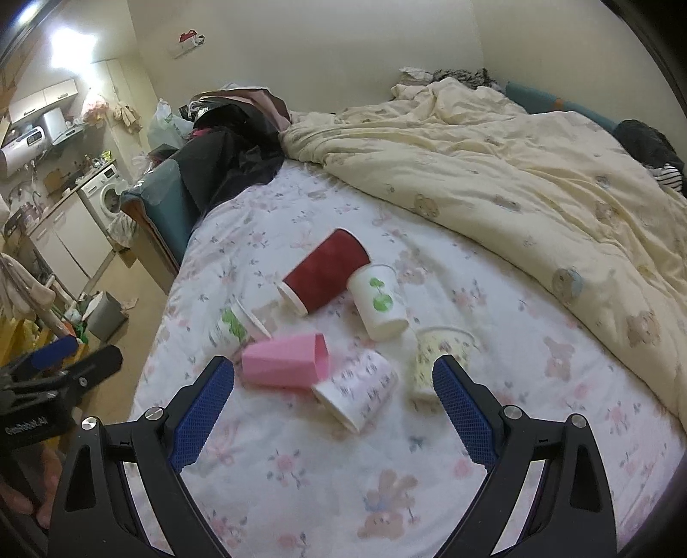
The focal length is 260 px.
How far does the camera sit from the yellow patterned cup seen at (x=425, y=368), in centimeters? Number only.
24.8
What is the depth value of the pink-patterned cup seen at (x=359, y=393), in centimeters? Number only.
23.4
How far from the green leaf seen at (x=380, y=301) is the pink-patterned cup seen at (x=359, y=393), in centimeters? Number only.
11.9
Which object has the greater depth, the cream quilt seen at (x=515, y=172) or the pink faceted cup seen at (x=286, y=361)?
cream quilt
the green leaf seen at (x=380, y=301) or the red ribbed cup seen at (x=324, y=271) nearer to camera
green leaf
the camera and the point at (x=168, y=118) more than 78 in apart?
No.
